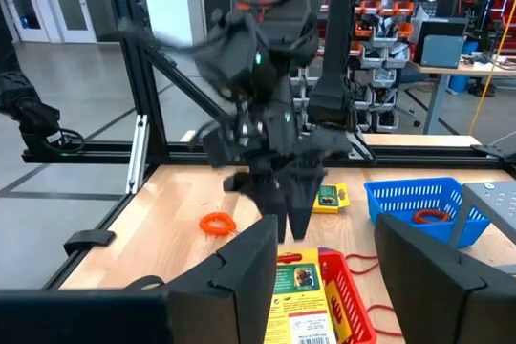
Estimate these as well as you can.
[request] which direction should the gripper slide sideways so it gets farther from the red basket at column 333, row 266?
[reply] Left.
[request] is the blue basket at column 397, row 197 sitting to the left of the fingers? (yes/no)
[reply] No.
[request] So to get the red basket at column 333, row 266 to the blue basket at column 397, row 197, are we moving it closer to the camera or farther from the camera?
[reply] Farther.
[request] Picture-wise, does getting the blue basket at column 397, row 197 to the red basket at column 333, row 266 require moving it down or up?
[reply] Down.
